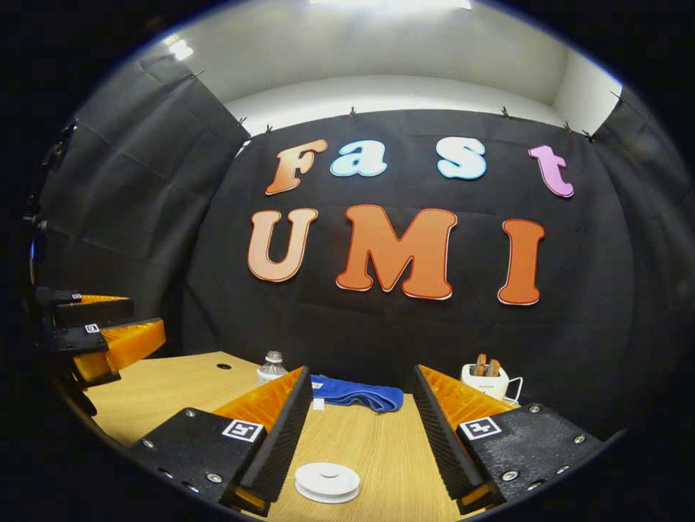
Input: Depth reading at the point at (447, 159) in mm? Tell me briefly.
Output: Depth: 762 mm.
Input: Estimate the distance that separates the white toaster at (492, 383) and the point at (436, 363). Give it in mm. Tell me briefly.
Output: Close to 239 mm.
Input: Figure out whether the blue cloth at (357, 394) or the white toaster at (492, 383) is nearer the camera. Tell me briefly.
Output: The white toaster.
